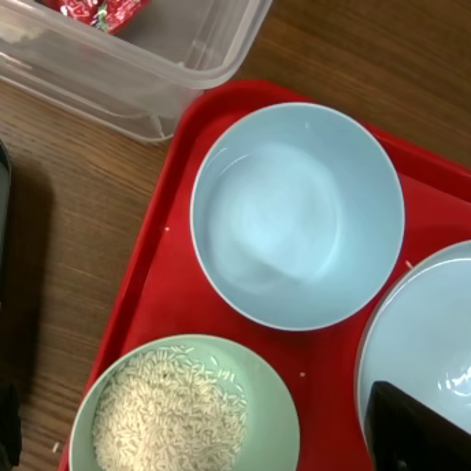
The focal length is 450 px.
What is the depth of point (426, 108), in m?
0.300
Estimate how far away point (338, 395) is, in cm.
28.9
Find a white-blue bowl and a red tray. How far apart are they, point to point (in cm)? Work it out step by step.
White-blue bowl: pixel (297, 212), depth ≈ 27.9 cm
Red tray: pixel (462, 207), depth ≈ 30.1 cm
Gap across the image ≈ 11.8 cm
Depth gap = 30.1 - 27.9 = 2.2 cm
Total distance = √(gap across the image² + depth gap²) = √(11.8² + 2.2²) = 12.0 cm
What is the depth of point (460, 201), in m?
0.301
